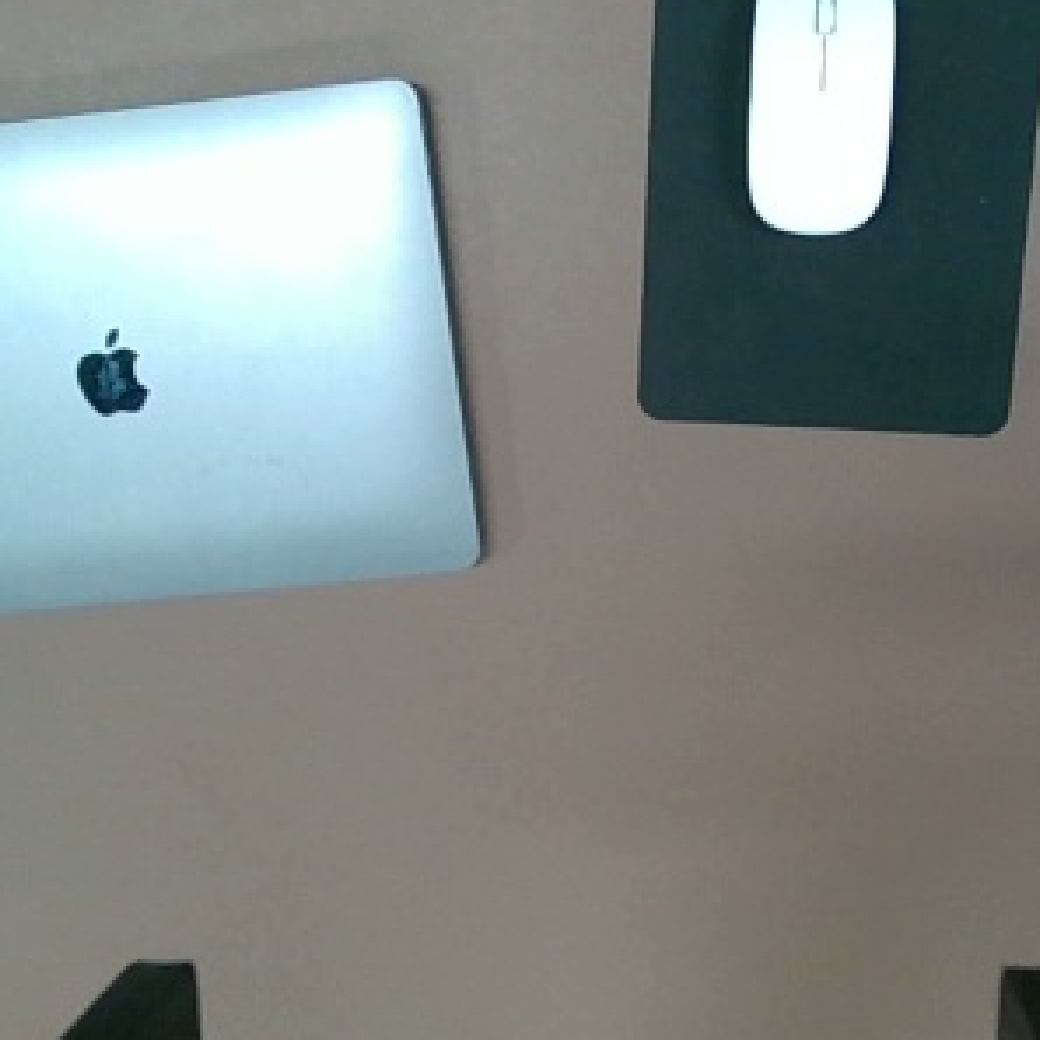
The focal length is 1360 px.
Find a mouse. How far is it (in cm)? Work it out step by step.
Pixel: (824, 29)
Endpoints: (749, 87), (889, 92)
Apparent size = √((889 - 749)² + (92 - 87)²) = 140 px
Real size ≈ 5.7 cm
Depth = focal length × real size / apparent size = 1360 × 5.7 / 140 = 55.4 cm
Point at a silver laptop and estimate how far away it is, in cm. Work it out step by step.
Pixel: (92, 355)
Endpoints: (72, 115), (126, 599)
Apparent size = √((126 - 72)² + (599 - 115)²) = 487 px
Real size ≈ 21.2 cm
Depth = focal length × real size / apparent size = 1360 × 21.2 / 487 = 59.2 cm
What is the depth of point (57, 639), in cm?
63.0
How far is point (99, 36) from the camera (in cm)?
57.0
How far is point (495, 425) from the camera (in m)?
0.607
